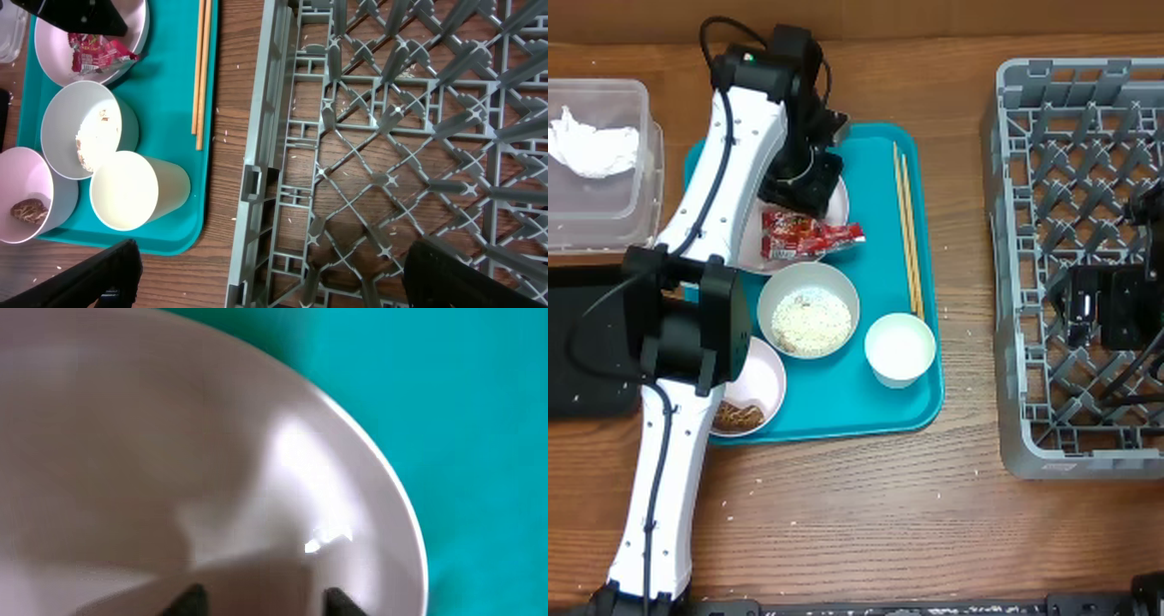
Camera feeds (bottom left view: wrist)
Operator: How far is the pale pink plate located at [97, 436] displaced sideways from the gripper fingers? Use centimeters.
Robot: Something like 4 cm to the left.
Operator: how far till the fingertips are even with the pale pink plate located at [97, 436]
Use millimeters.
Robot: 8 mm more.
